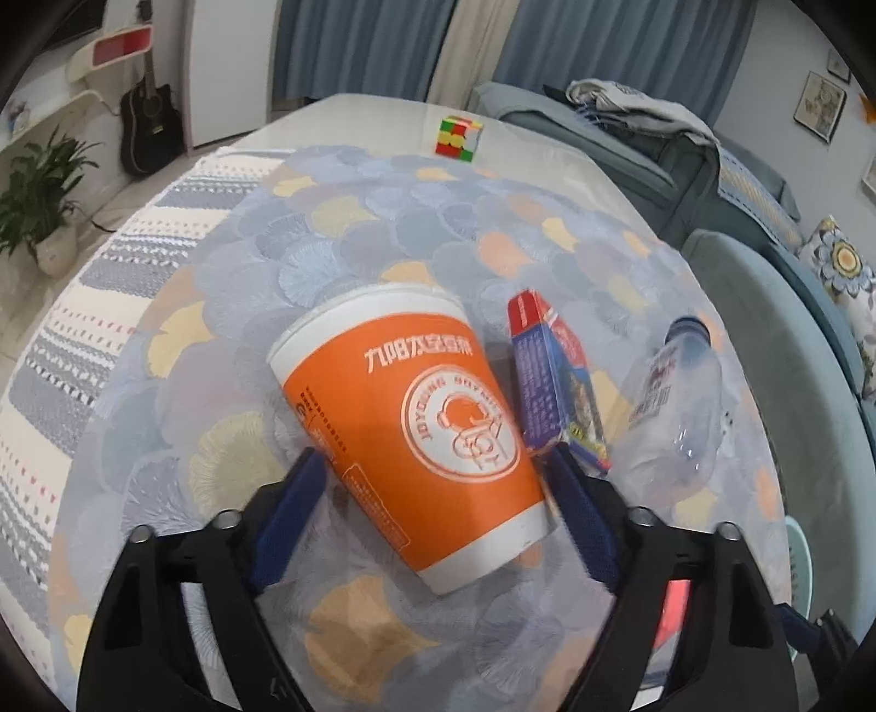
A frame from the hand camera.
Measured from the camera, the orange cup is 113 mm away.
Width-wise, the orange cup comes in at 69 mm.
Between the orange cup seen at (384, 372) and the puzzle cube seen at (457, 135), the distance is 427 mm.
